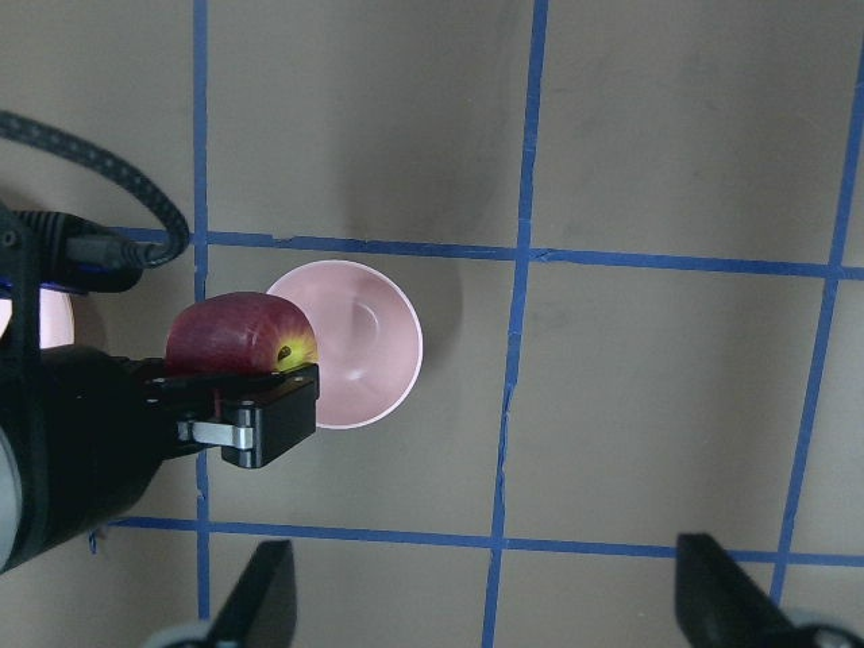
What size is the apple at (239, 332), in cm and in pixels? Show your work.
Physical size ~ 6.8 cm
Opposite edges: (169, 334), (312, 331)
Size in pixels = sqrt((312 - 169)**2 + (334 - 331)**2) = 143 px
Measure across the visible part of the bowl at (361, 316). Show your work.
Physical size ~ 11.6 cm
Opposite edges: (326, 261), (384, 415)
Size in pixels = sqrt((384 - 326)**2 + (415 - 261)**2) = 165 px
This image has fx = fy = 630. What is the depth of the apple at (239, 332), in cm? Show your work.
Distance = focal length * physical size / size in pixels = 630 * 6.8 / 143 = 30.0 cm
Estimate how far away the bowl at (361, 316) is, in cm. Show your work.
Distance = focal length * physical size / size in pixels = 630 * 11.6 / 165 = 44.3 cm
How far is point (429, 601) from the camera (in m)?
0.53
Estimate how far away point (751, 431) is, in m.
0.50
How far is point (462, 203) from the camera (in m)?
0.47
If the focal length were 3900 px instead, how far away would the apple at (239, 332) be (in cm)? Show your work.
Distance = focal length * physical size / size in pixels = 3900 * 6.8 / 143 = 185.5 cm
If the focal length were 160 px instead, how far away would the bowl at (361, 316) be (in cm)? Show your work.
Distance = focal length * physical size / size in pixels = 160 * 11.6 / 165 = 11.2 cm
